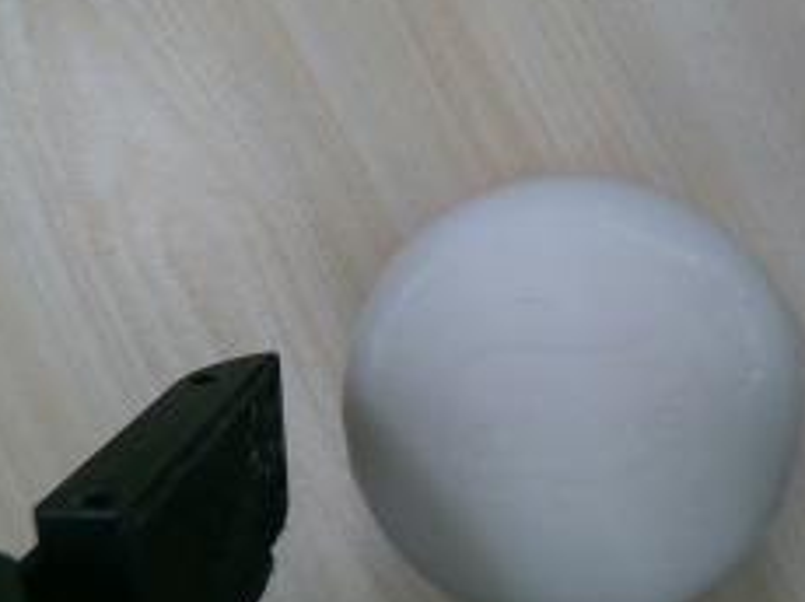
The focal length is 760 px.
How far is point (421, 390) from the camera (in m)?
0.10
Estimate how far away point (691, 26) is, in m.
0.14
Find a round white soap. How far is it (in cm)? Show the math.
Location: (575, 362)
Edge pixels: (344, 402), (799, 402)
Size in pixels = 799 − 344 = 455 px
True size ≈ 6.4 cm
Distance = focal length × true size ÷ size in pixels = 760 × 6.4 ÷ 455 = 10.7 cm
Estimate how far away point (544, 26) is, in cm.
13.7
